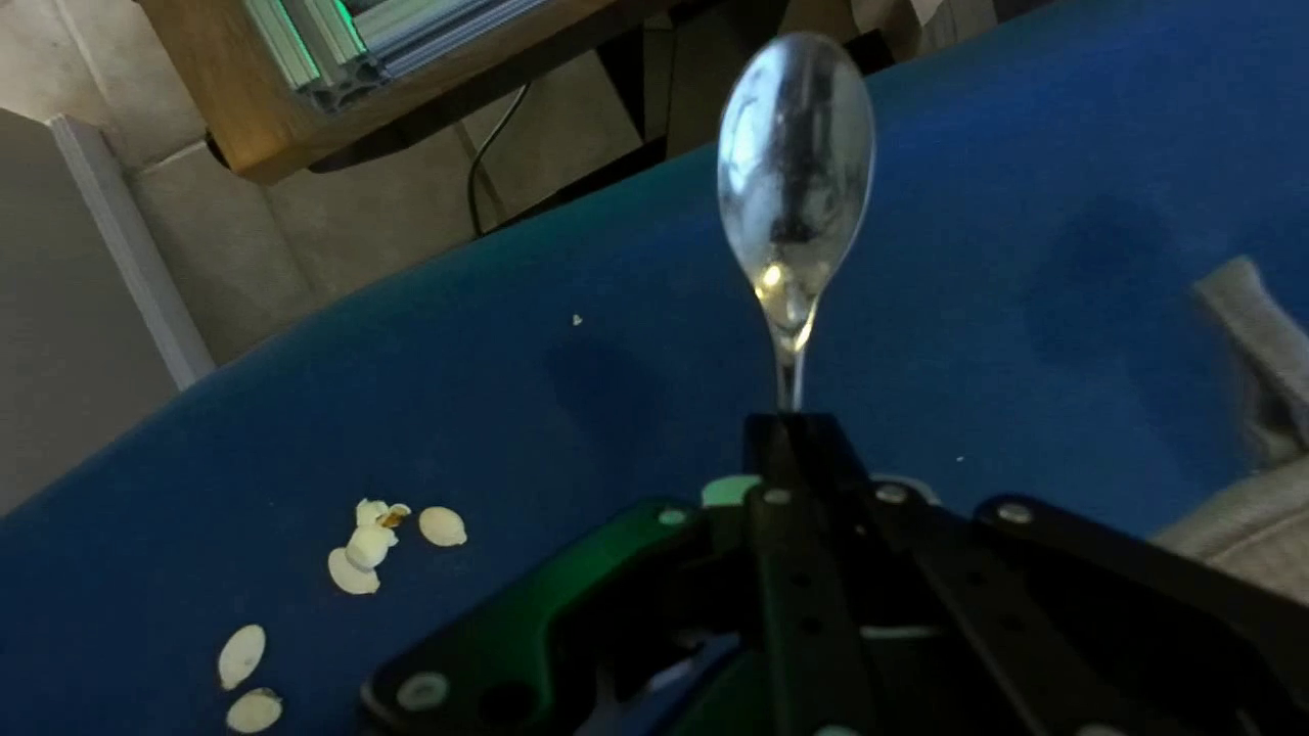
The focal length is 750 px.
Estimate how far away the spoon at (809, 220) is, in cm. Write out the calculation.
Physical size: about 3.2 cm
Edges: (721, 220), (863, 220)
Size in pixels = 863 - 721 = 142 px
Distance = focal length * physical size / size in pixels = 750 * 3.2 / 142 = 16.9 cm
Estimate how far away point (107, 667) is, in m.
0.267
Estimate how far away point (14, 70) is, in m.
1.062
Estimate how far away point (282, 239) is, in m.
1.096
